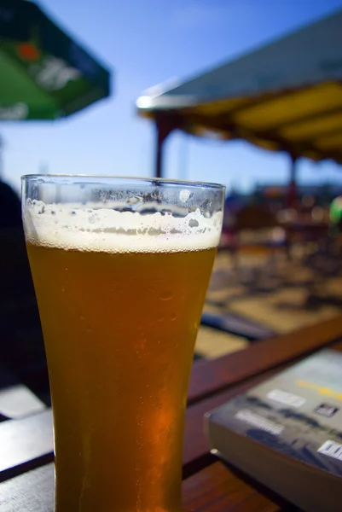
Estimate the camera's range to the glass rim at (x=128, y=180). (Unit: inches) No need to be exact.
11
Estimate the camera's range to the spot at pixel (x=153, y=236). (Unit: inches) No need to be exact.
11
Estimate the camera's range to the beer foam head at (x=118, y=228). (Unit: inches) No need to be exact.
11
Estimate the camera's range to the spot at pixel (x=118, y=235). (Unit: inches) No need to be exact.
11
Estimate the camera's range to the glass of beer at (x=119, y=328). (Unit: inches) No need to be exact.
11
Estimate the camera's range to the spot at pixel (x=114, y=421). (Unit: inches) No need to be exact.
11
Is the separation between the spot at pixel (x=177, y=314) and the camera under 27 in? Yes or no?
Yes
